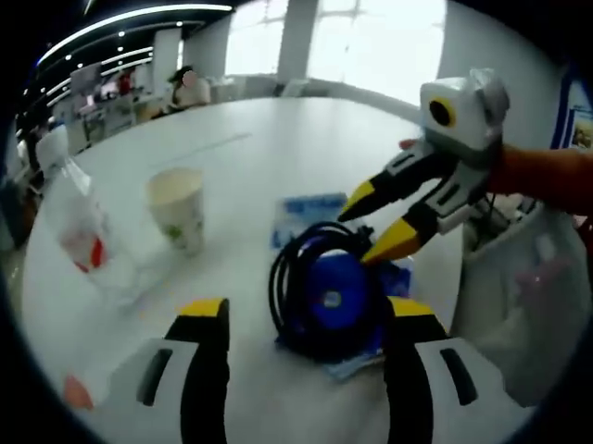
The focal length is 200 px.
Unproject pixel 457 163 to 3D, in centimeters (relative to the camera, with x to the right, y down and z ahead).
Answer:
(13.6, -4.8, 13.2)

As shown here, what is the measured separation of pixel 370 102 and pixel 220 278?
2543 millimetres

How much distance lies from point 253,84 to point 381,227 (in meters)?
2.645

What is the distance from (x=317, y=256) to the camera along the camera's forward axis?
0.504 feet

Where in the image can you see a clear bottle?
[79,227]

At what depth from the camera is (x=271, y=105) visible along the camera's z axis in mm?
897

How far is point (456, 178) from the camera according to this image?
0.126 metres

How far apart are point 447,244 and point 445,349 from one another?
0.924 feet

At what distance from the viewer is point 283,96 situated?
4.090 feet

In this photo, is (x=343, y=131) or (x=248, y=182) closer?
(x=248, y=182)

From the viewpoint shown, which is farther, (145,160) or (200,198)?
(145,160)

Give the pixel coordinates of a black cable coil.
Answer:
(295, 277)

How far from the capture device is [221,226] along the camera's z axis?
233 millimetres

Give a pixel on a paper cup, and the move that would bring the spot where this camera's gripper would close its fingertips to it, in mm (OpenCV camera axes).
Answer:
[178, 208], offset (-108, -58, 23)

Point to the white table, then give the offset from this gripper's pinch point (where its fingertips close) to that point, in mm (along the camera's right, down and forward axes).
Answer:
(278,139), offset (-67, -259, 369)

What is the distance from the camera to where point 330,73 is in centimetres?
215.4

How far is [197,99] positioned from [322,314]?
2390 mm

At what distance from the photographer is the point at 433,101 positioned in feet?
0.365

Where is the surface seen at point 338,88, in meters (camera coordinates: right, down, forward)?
(0.456, -1.720, 2.189)

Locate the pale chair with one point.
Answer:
(514, 305)

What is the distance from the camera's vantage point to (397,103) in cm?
183.0

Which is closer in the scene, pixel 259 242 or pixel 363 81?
pixel 259 242
